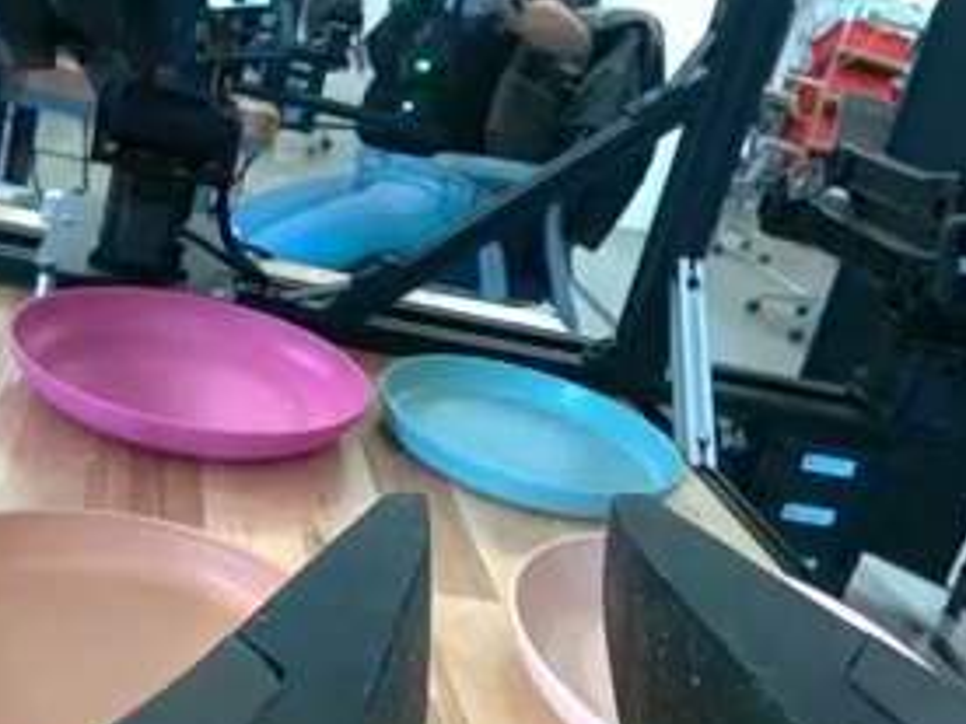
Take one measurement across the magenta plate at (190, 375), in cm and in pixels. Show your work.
Physical size ≈ 19.1 cm
Opposite edges: (13, 340), (363, 410)
Size in the image = √((363 − 13)² + (410 − 340)²) = 357 px
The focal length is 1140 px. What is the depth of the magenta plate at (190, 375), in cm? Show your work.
Depth = focal length × physical size ÷ size in the image = 1140 × 19.1 ÷ 357 = 61.0 cm
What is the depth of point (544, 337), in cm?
86.9
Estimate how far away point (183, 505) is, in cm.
51.9
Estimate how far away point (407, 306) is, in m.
0.836
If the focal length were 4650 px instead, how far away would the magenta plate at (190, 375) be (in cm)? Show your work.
Depth = focal length × physical size ÷ size in the image = 4650 × 19.1 ÷ 357 = 248.8 cm
